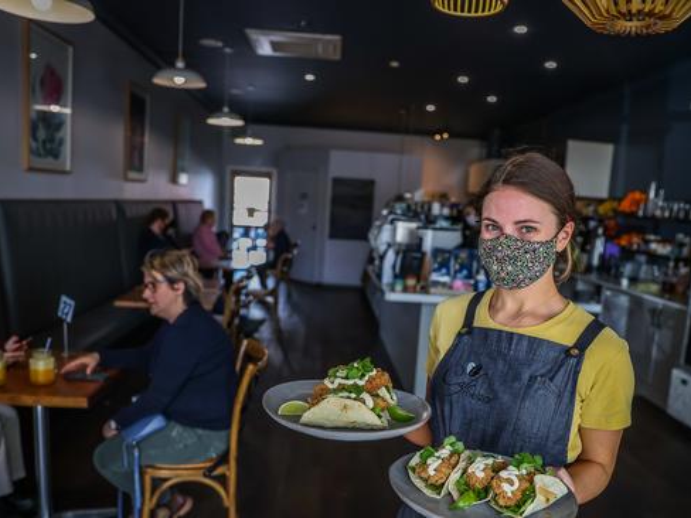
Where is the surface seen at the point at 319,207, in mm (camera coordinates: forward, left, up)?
(11681, 513, 1022)

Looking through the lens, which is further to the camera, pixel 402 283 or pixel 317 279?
pixel 317 279

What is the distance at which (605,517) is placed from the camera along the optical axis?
312 centimetres

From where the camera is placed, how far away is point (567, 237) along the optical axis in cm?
126

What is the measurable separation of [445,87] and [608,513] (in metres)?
5.98

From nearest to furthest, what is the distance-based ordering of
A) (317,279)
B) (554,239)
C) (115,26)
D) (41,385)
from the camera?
(554,239)
(41,385)
(115,26)
(317,279)

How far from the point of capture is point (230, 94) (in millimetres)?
9789

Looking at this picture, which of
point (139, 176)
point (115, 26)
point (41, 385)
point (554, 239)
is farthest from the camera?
point (139, 176)

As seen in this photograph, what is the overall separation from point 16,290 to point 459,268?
3.29 meters

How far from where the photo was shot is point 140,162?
24.4 feet

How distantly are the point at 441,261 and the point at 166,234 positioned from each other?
3745mm

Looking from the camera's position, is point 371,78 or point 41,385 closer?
point 41,385

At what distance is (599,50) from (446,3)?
376 centimetres

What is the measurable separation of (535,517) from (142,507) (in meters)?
1.99

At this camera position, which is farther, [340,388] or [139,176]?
[139,176]

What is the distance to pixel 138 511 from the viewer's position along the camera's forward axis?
8.06 feet

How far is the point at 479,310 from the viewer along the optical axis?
53.5 inches

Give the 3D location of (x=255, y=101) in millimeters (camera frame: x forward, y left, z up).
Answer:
(10144, 1534, 2703)

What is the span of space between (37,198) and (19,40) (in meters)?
1.18

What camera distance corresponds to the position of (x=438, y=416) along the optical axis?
1.36m

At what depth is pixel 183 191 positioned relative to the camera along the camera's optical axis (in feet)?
32.2

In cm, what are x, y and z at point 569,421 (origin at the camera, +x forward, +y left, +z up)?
(119, -46, -33)

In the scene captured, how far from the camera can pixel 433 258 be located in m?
4.86
